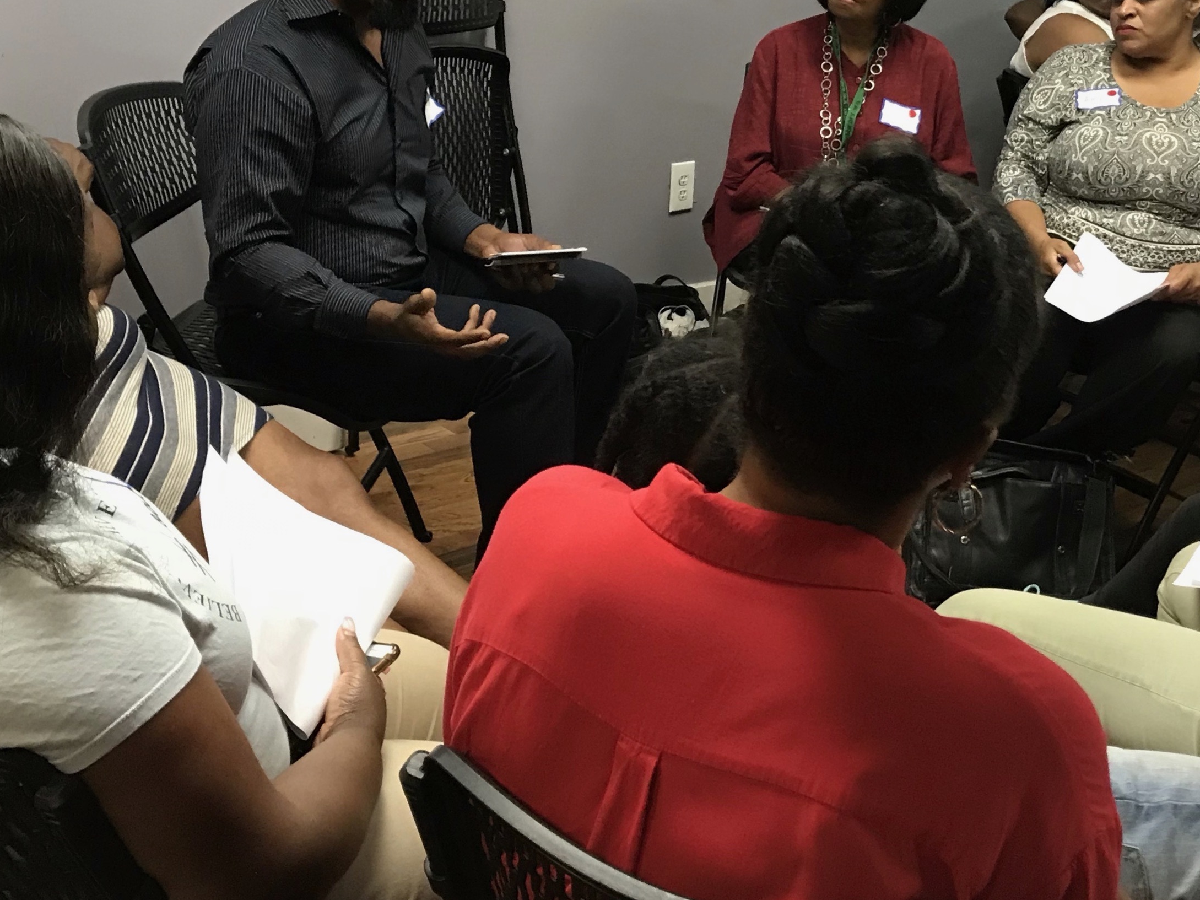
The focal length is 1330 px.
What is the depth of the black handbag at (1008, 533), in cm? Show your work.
Edges: (903, 545), (1113, 543)
Actual size ≈ 37.1 cm
Size in the image = √((1113 - 903)² + (545 - 543)²) = 210 px
Distance from the camera = focal length × actual size / size in the image = 1330 × 37.1 / 210 = 235.0 cm
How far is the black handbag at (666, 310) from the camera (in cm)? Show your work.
Edges: (694, 288), (633, 355)
Actual size ≈ 23.4 cm
Size in the image = √((694 - 633)² + (355 - 288)²) = 91 px
Distance from the camera = focal length × actual size / size in the image = 1330 × 23.4 / 91 = 342.0 cm
